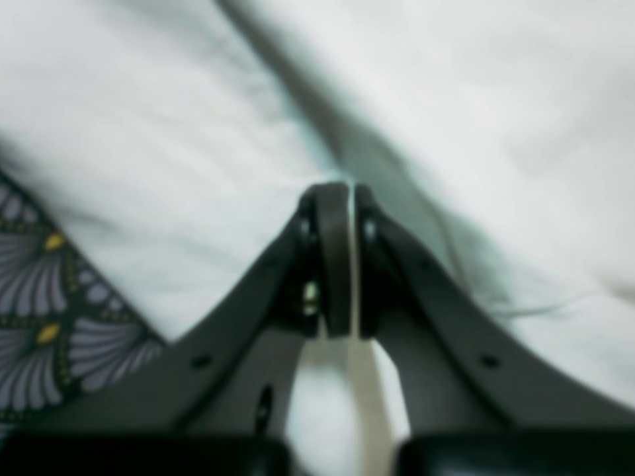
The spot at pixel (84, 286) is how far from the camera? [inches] 4.4
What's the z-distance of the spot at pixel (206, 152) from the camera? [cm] 11.2
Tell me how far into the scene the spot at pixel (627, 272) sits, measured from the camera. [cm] 14.5
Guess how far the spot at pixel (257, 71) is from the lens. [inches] 4.5
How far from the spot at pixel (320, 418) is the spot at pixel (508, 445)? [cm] 9.4
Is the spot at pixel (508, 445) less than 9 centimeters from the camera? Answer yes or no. Yes.
